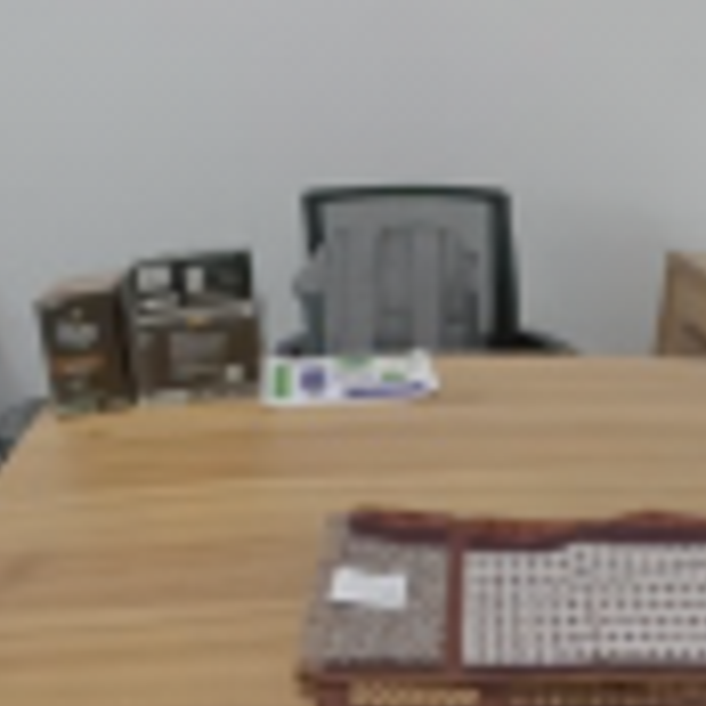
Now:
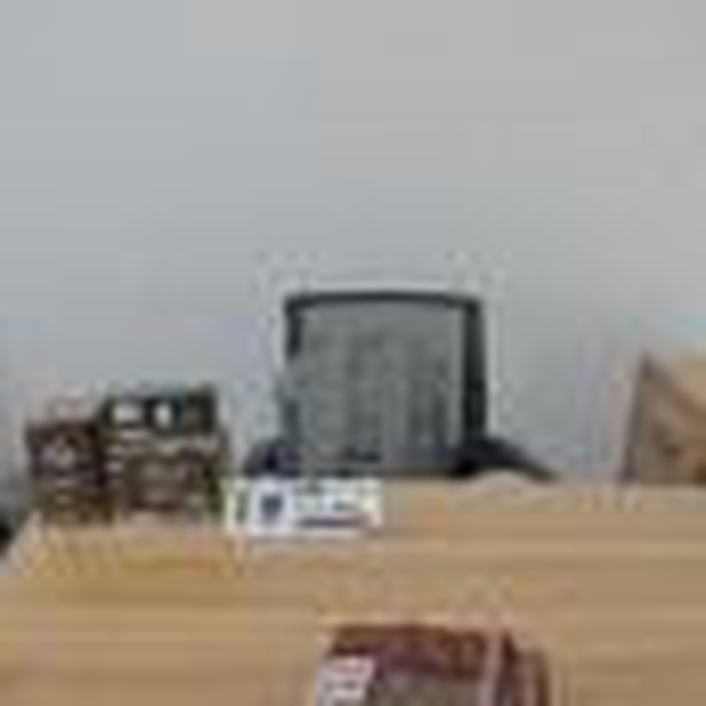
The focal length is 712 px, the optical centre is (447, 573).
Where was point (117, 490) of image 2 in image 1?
[142, 368]
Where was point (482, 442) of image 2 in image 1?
[516, 334]
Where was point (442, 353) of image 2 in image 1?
[471, 244]
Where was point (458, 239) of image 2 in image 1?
[472, 141]
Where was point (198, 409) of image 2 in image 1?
[233, 272]
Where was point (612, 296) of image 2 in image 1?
[631, 197]
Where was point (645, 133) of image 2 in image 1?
[658, 38]
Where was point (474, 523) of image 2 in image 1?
[536, 390]
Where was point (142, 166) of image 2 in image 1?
[140, 82]
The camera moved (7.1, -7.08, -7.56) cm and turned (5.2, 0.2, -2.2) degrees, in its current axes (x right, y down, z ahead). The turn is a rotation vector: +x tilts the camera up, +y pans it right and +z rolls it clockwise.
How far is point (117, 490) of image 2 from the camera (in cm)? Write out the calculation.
In image 1: (142, 368)
Lens distortion: too large to triangulate
Depth by eye ≈ 79.7 cm
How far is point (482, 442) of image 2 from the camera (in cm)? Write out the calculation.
In image 1: (516, 334)
Lens distortion: too large to triangulate
Depth by eye ≈ 147.0 cm
